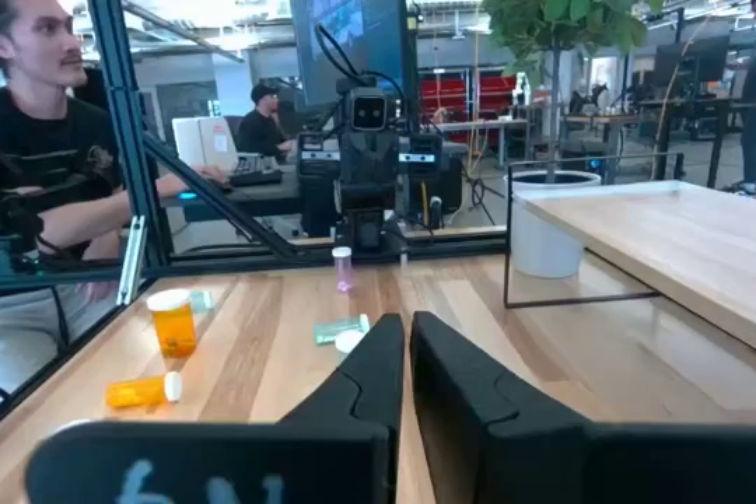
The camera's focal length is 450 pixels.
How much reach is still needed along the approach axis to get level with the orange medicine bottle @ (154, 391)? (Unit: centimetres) About 25.2 cm.
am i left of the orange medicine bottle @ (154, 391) No.
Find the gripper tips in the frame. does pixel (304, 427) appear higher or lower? Lower.
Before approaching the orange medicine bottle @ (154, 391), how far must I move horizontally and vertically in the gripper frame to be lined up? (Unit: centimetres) 20.7 cm left, 21.2 cm down.
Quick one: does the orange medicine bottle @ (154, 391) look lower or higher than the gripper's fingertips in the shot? Lower.
